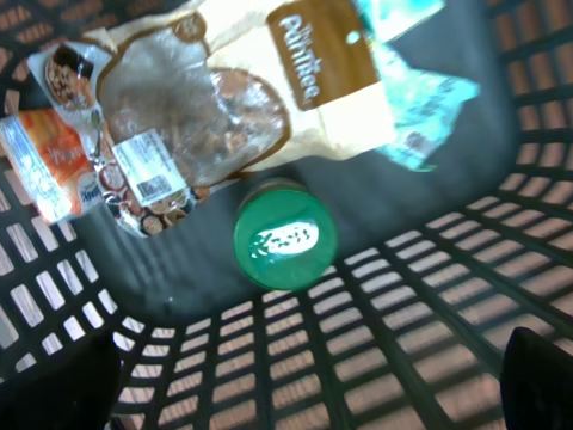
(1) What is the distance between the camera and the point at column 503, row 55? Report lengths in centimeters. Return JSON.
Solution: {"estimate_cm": 29}
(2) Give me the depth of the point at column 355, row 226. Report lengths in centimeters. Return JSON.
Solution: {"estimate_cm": 33}
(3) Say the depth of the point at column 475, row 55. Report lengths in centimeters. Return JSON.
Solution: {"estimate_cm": 31}
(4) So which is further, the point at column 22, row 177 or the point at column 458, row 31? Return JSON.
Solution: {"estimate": "point at column 458, row 31"}
